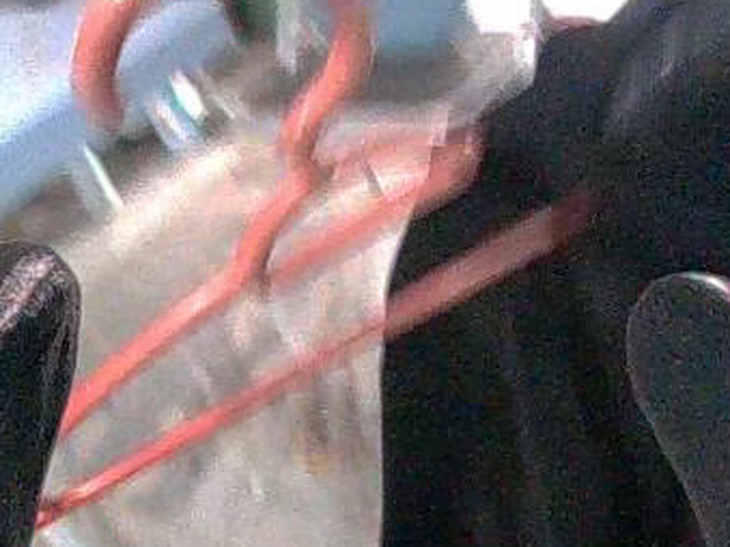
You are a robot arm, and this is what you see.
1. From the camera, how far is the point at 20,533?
approx. 0.082 metres
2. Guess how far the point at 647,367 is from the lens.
approx. 0.101 metres
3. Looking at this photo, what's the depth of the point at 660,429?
approx. 0.099 metres
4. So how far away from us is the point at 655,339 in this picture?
approx. 0.099 metres
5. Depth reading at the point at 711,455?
approx. 0.089 metres
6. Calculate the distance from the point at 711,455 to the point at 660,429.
approx. 0.010 metres
